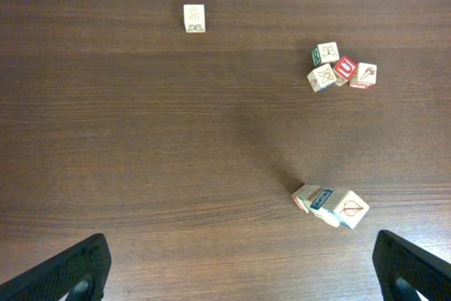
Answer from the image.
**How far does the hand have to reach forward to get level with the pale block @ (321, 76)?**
14.1 in

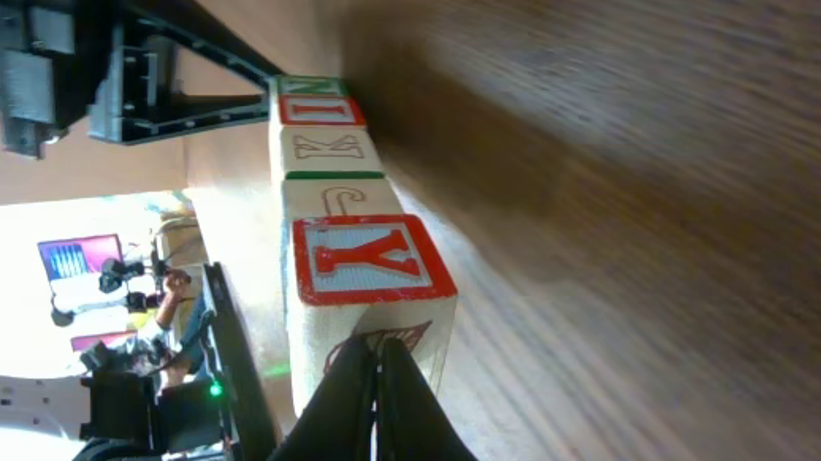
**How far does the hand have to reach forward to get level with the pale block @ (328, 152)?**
2.8 in

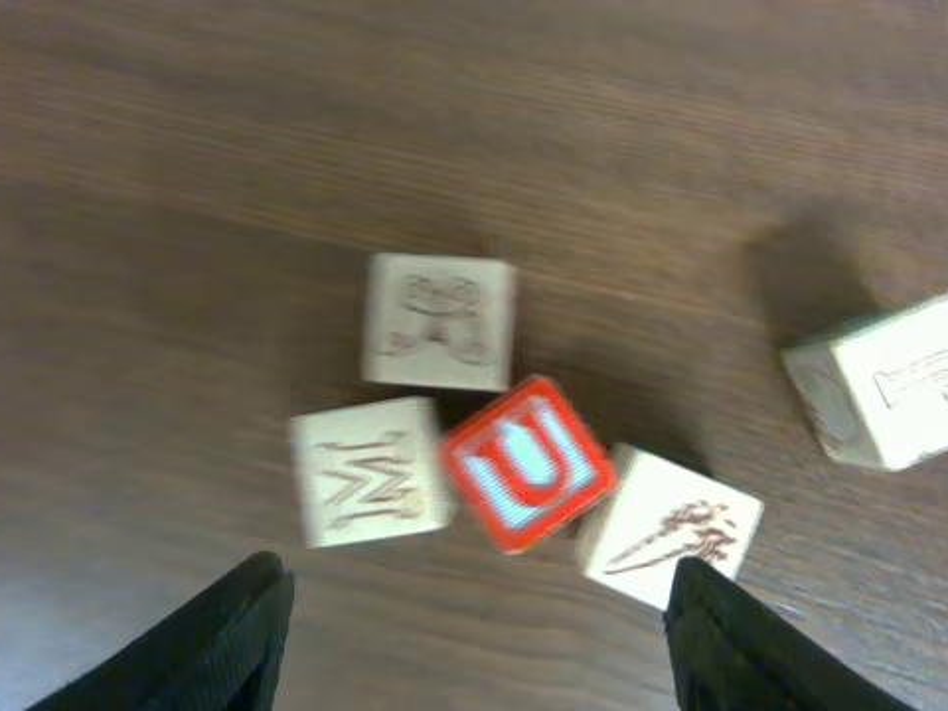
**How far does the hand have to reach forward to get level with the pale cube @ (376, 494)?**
1.9 in

